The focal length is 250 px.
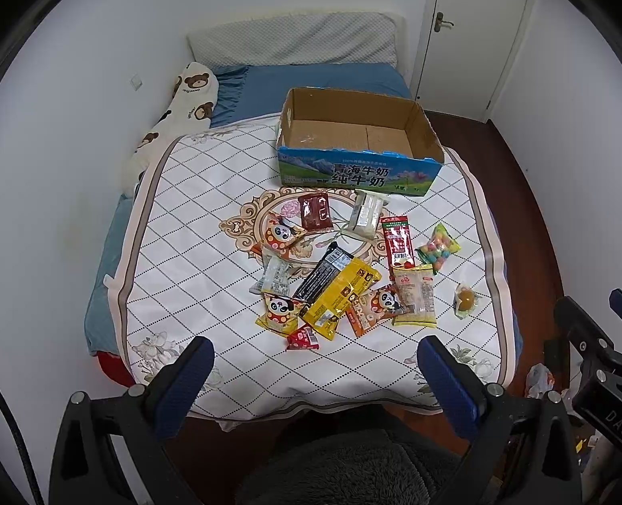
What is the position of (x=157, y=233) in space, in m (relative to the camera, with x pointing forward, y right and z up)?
(0.448, -0.326, 0.044)

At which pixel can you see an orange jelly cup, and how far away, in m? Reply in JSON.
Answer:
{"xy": [466, 299], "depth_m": 0.395}

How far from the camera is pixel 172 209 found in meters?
0.469

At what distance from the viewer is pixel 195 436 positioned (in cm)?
86.0

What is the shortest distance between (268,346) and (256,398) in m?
0.092

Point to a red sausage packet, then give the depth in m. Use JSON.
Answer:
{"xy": [399, 242], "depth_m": 0.442}

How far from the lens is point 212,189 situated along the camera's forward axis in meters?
0.488

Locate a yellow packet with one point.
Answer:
(342, 292)

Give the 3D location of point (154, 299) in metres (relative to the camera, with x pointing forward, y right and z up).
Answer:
(0.399, -0.302, -0.087)

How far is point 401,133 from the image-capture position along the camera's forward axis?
0.543 m

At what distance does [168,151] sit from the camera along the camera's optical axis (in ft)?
1.703

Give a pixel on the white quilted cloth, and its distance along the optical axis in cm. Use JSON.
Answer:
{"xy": [185, 233], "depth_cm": 45.8}

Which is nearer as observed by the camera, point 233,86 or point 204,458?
point 204,458

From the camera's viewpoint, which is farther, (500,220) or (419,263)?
(500,220)

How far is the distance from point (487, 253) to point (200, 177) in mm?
646

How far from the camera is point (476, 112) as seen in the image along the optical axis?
66.00 inches

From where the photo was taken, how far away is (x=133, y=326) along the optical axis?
0.365 metres

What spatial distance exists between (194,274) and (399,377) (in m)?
0.412

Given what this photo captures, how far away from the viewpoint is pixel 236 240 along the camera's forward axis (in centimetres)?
45.7

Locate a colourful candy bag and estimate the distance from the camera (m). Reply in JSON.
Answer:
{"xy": [438, 248], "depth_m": 0.439}

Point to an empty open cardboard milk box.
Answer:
[353, 169]

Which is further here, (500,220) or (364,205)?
(500,220)

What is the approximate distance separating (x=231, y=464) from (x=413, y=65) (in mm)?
2818
